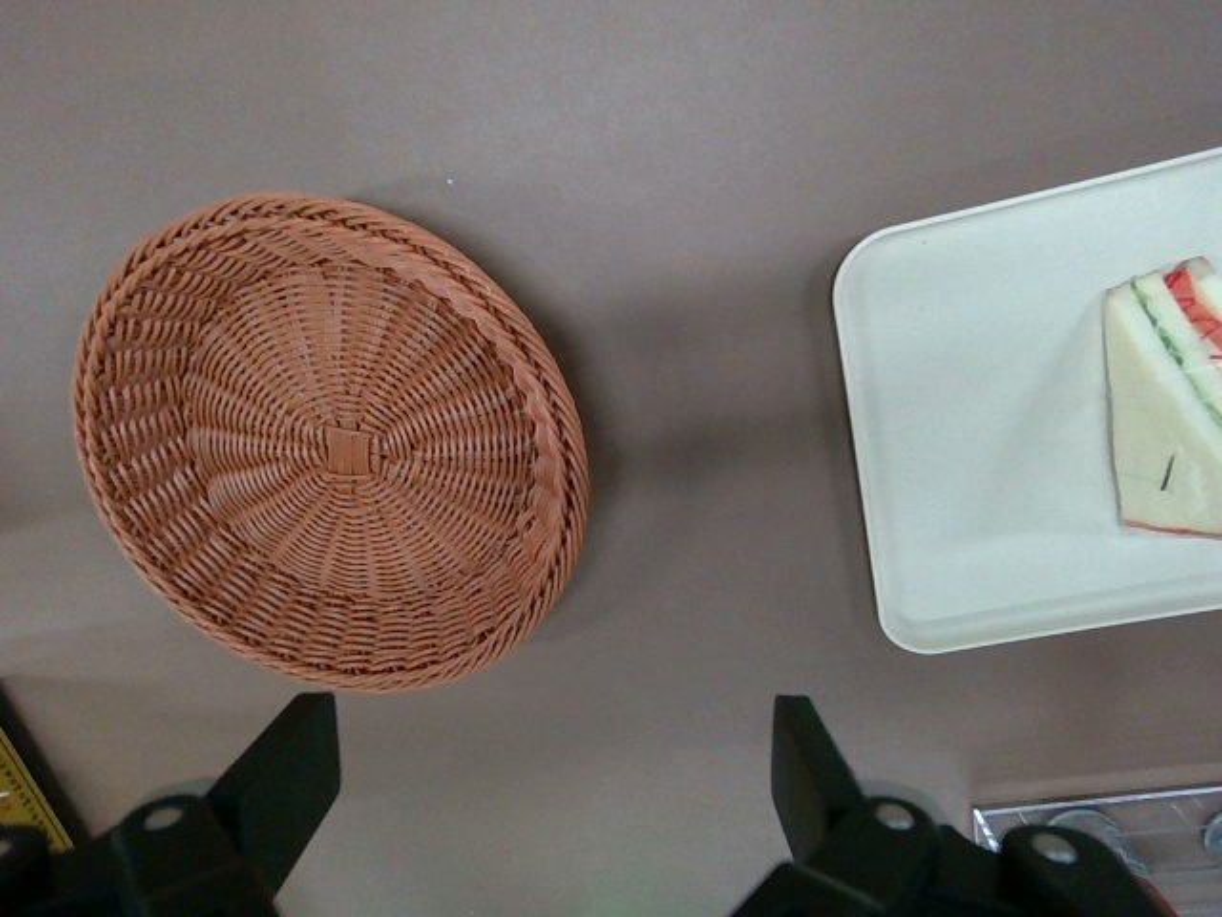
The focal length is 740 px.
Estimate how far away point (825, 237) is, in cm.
39.5
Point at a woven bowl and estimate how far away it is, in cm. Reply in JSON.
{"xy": [333, 449], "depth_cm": 44.8}
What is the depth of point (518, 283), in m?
0.416
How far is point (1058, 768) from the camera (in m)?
0.507
